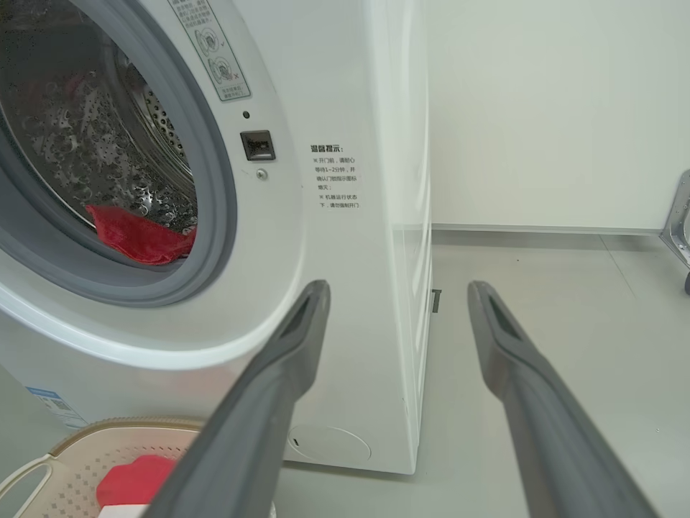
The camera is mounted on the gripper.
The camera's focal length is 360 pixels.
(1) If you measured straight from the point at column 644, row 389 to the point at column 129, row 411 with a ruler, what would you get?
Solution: Approx. 76.1 centimetres.
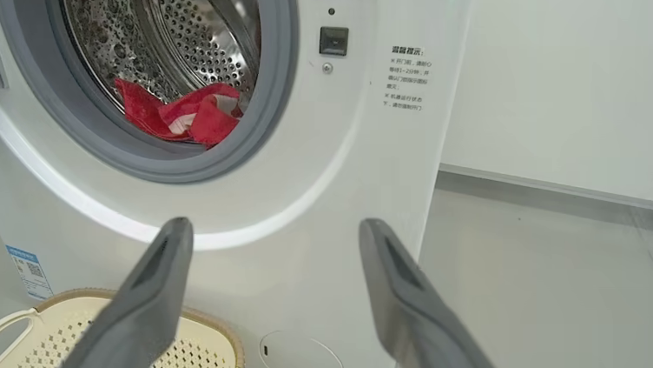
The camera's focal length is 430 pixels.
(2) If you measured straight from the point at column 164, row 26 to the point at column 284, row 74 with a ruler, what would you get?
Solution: Approx. 47.5 centimetres.
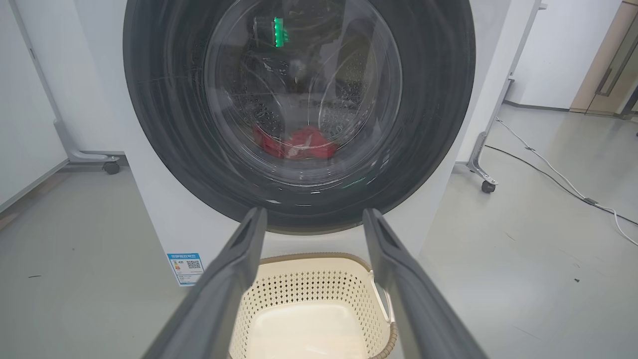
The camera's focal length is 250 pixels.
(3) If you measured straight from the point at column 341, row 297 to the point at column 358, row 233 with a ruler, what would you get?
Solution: Approx. 15.7 centimetres.
